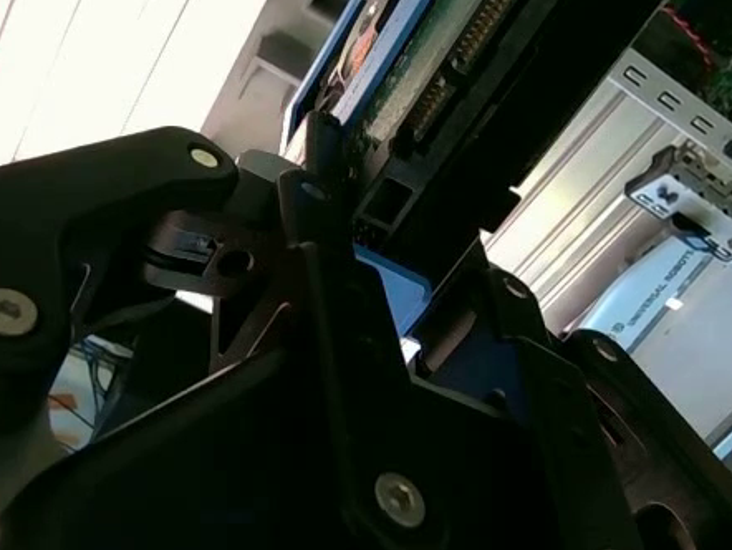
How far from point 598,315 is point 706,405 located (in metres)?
0.18

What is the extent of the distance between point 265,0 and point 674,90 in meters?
0.26

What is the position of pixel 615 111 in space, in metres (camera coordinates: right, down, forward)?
(0.184, -0.121, 0.485)

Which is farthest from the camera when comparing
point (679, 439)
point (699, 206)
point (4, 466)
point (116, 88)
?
point (116, 88)

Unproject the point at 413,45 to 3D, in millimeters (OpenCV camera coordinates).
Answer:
(10, -48, 133)

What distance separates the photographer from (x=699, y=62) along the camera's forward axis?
0.30 meters

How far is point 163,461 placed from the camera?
67 millimetres

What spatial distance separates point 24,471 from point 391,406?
40 mm

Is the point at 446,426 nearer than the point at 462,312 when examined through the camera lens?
Yes

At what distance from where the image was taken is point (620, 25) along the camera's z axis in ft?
0.35

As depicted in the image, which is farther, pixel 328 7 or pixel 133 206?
pixel 328 7

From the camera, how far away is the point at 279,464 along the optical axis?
0.07 metres

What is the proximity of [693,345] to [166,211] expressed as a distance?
0.58 meters

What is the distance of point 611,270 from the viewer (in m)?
0.57

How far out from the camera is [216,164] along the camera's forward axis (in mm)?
107

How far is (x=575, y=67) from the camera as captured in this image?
0.11m

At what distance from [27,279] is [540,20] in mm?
87

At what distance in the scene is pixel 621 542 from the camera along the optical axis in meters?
0.08

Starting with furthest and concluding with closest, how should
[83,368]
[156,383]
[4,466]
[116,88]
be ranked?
[83,368]
[156,383]
[116,88]
[4,466]

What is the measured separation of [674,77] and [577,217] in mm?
235

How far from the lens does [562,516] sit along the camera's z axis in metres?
0.08

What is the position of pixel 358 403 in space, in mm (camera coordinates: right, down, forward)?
(-1, 15, 76)
